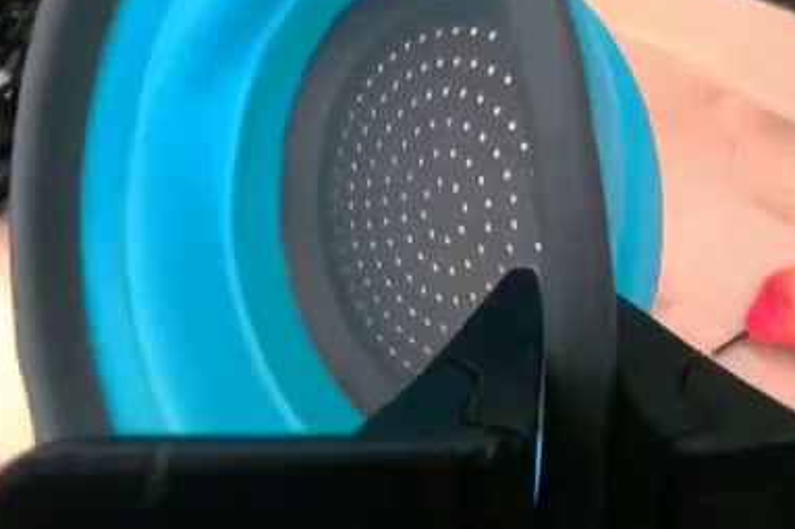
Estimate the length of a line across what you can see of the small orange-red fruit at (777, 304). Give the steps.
Physical span ≈ 3.0 cm
Edges: (776, 272), (780, 346)
Span in pixels = √((780 - 776)² + (346 - 272)²) = 74 px
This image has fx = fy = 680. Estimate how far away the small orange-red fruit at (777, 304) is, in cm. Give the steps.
Depth = focal length · physical span / span in pixels = 680 · 3.0 / 74 = 27.6 cm
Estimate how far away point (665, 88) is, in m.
0.35
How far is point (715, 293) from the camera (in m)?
0.28
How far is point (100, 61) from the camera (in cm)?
17.6
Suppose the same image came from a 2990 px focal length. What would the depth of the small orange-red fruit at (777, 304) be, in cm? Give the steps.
Depth = focal length · physical span / span in pixels = 2990 · 3.0 / 74 = 121.2 cm
